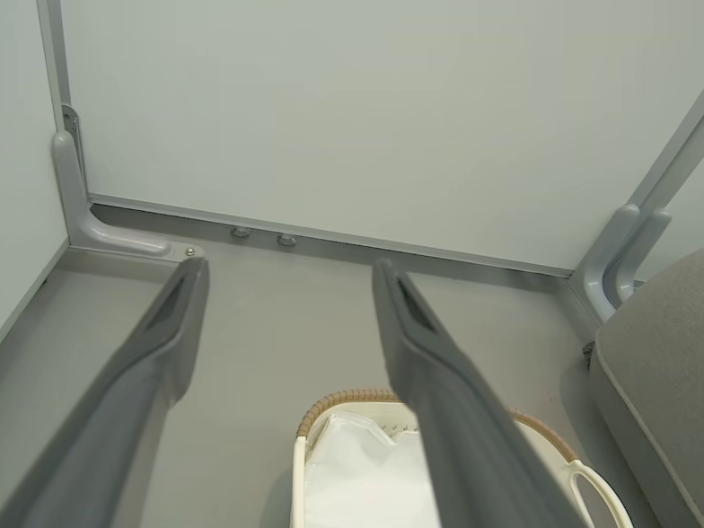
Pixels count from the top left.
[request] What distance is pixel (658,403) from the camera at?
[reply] about 58.7 centimetres
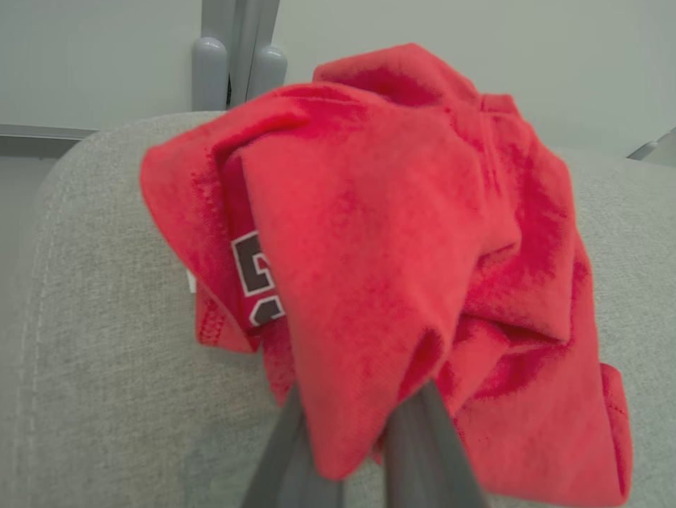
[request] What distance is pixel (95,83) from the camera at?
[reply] about 43.2 centimetres
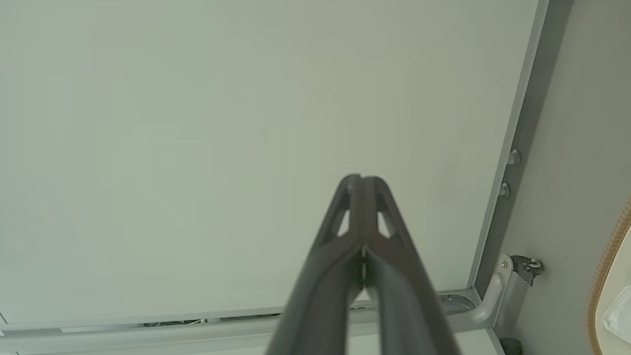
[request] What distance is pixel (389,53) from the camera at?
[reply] about 68.0 centimetres
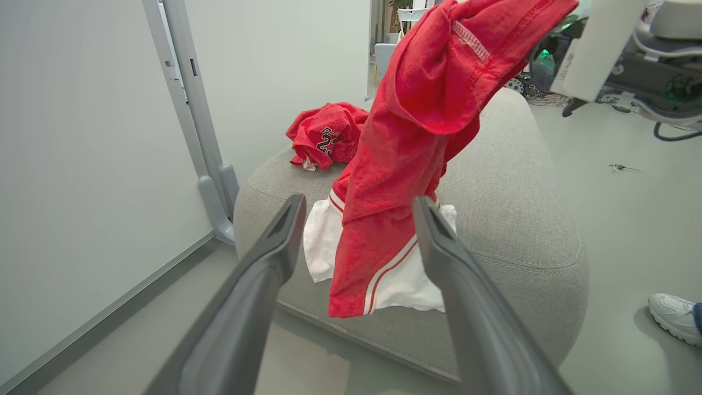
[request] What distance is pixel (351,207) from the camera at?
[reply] about 26.7 centimetres
